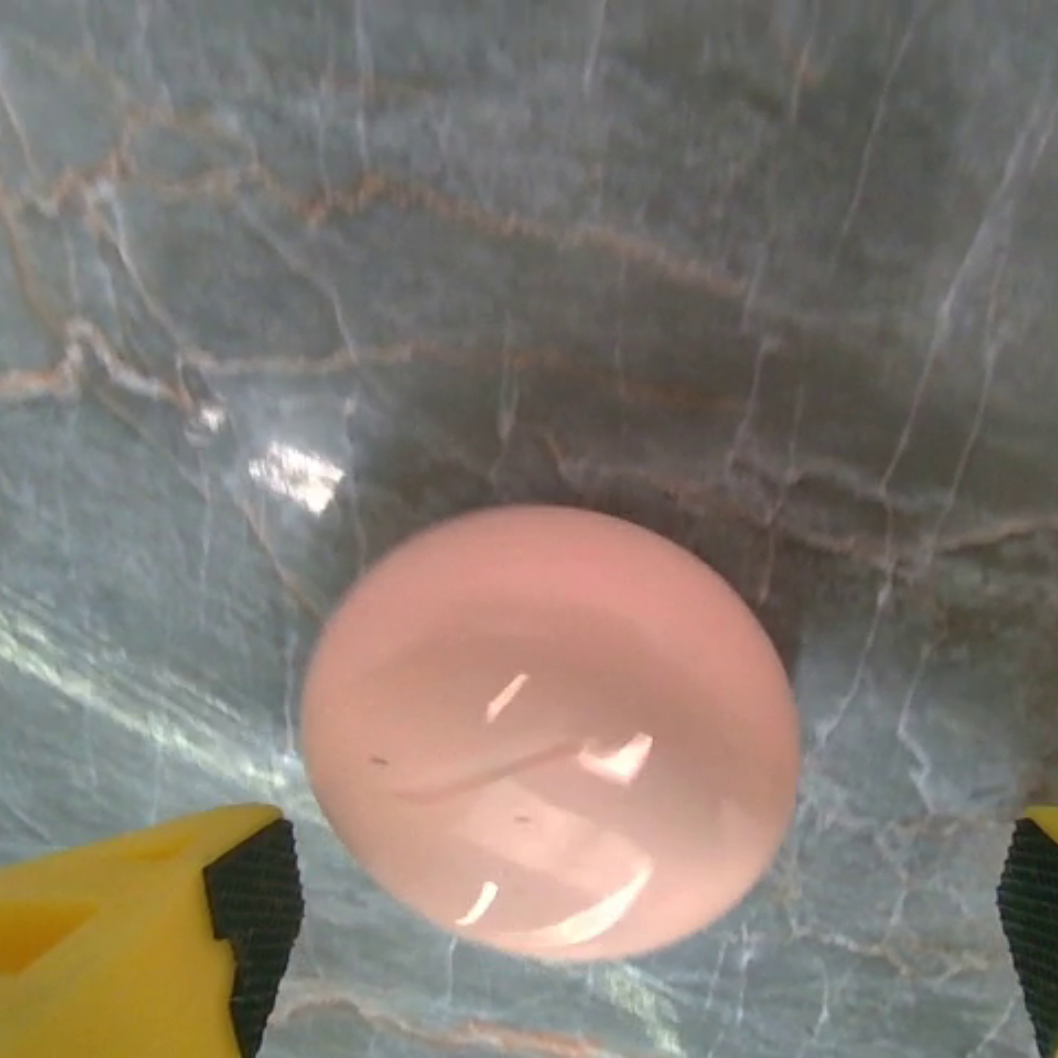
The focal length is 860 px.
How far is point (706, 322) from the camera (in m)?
0.081
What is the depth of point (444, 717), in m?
0.078
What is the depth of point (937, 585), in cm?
8.8
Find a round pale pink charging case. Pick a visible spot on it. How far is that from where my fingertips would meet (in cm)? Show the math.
Where the fingertips would meet: at (649, 845), depth ≈ 9.3 cm
Round pale pink charging case: at (552, 721), depth ≈ 7.7 cm
Forward = object depth - fingertip depth = 7.7 - 9.3 = -1.6 cm
Right of the fingertips ≈ -0.9 cm
Down from the fingertips ≈ -1.7 cm
Straight-line distance = sqrt(forward^2 + right^2 + down^2) = sqrt((-1.6)^2 + (-0.9)^2 + (-1.7)^2) = 2.5 cm
